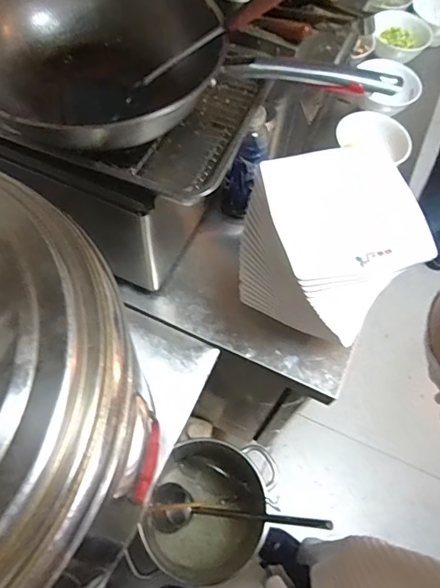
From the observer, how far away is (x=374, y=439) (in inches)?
57.97

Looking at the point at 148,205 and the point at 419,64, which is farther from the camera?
the point at 419,64

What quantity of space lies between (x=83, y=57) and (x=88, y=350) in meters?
0.501

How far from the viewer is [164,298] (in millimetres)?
772

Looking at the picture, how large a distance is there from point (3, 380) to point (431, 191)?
1.630 meters

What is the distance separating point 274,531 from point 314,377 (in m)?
0.760

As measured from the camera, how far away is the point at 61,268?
37.6 cm

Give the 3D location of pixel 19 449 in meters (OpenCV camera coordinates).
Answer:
(-0.137, 0.106, 0.310)

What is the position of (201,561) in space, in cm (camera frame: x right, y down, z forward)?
(-4.9, 69.7, 118.5)

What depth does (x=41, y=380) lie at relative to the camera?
331 mm

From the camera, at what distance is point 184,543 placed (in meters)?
1.201

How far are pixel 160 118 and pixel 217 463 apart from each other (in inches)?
36.72

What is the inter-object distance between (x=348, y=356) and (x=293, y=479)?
32.49 inches

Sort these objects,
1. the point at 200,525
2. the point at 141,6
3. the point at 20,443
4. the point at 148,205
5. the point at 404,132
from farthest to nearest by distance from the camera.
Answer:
the point at 200,525 > the point at 404,132 > the point at 141,6 > the point at 148,205 > the point at 20,443

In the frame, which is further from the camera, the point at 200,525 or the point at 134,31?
the point at 200,525

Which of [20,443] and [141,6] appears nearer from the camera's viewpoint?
[20,443]

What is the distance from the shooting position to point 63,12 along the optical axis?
25.80 inches

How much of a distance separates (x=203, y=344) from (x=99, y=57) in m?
0.460

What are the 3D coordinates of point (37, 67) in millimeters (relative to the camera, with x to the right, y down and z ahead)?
(-254, -315, 632)

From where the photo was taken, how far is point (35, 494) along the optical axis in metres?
0.303

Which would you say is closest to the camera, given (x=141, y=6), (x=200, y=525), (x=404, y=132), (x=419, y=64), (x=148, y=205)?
(x=148, y=205)

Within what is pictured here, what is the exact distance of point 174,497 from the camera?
1.219 m

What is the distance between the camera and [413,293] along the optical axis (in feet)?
5.858
